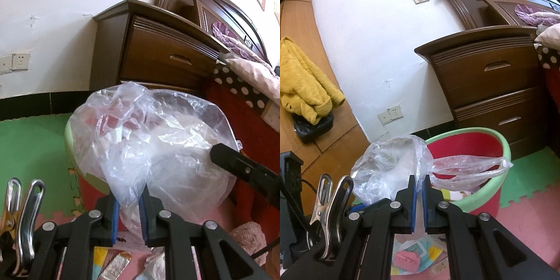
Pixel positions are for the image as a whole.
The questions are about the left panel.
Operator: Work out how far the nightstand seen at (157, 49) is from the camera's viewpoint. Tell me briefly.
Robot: Relative to the camera, the nightstand seen at (157, 49) sits at a depth of 36.9 cm.
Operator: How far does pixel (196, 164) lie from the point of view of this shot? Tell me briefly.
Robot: Pixel (196, 164) has a depth from the camera of 12.5 cm.
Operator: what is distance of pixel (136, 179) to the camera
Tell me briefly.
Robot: In this image, the depth of pixel (136, 179) is roughly 10.1 cm.
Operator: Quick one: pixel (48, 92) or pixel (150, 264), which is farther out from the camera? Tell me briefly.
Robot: Between pixel (150, 264) and pixel (48, 92), the one lying at greater depth is pixel (48, 92).
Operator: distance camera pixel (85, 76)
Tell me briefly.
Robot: Pixel (85, 76) sits 66.1 cm from the camera.
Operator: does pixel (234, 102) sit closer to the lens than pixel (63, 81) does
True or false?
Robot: True.
